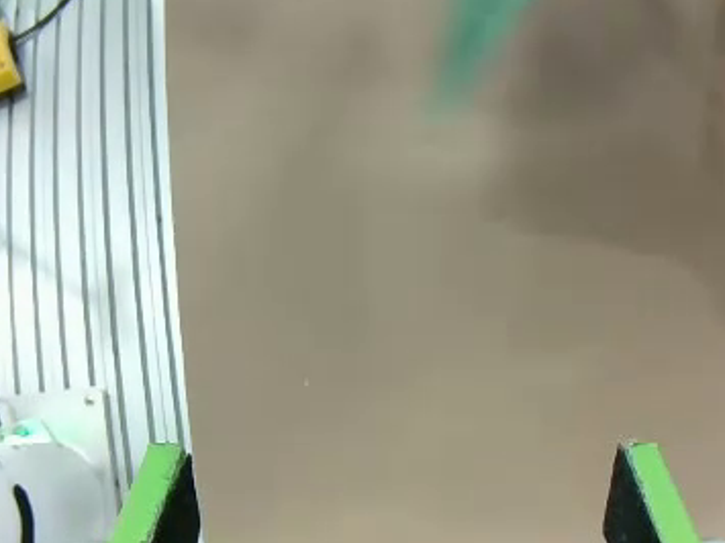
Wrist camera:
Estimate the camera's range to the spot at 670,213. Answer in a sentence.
Relative to the camera, the spot at 670,213 sits at a depth of 0.655 metres.
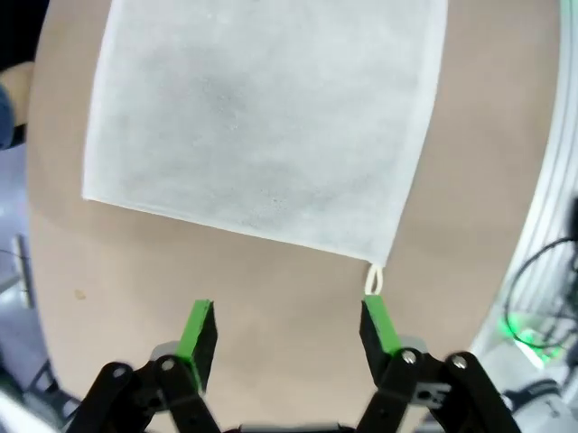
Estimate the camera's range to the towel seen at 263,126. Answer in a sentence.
Relative to the camera, the towel seen at 263,126 sits at a depth of 0.287 metres.
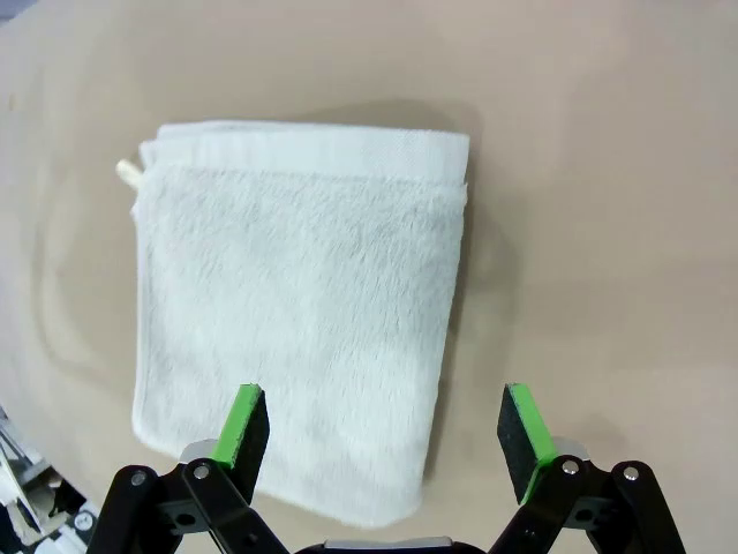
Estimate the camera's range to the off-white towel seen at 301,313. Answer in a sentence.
Relative to the camera, the off-white towel seen at 301,313 sits at a depth of 0.200 metres.
